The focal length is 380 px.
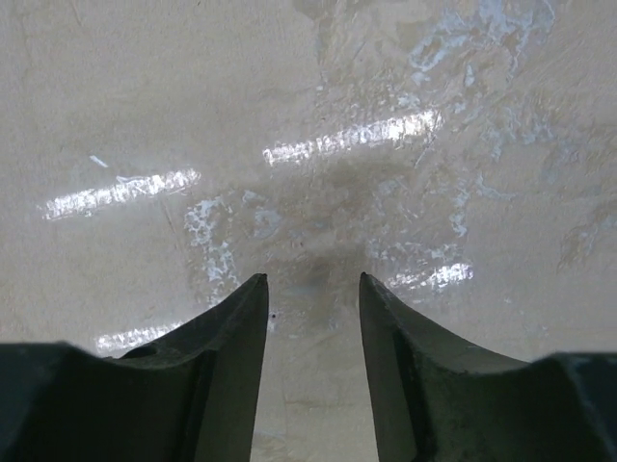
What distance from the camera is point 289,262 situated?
0.627 ft

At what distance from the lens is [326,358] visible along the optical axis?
7.81 inches

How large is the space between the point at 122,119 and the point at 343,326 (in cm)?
15.0

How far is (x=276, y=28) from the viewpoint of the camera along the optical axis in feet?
0.572

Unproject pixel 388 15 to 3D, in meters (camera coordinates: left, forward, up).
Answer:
(-0.033, 0.172, 0.101)

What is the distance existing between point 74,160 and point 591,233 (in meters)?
0.258

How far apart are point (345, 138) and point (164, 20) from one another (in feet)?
0.331

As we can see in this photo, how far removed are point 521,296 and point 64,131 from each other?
0.242 metres

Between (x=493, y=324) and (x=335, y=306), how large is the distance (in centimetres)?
8.2

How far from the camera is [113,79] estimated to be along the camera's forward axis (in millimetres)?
180

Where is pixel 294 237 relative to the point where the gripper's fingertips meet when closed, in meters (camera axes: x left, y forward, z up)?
(0.009, 0.040, 0.018)

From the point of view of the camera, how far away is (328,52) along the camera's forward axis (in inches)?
6.90

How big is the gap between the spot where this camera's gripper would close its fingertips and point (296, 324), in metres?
0.055

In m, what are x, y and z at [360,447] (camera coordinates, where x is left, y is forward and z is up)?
(-0.024, 0.206, -0.115)

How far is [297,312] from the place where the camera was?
0.195m

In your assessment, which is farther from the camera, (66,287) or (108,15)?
(66,287)

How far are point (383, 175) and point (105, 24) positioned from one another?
14.9 cm

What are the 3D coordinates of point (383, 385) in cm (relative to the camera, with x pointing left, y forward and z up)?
(-1.6, 9.3, -3.6)

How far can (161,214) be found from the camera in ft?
0.621

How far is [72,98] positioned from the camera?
182mm

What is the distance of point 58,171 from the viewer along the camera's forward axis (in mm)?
188

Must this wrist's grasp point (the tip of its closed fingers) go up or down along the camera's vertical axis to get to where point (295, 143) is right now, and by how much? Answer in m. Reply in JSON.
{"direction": "up", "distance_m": 0.063}

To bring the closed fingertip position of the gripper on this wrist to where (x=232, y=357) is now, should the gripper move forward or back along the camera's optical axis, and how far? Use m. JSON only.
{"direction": "back", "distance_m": 0.068}
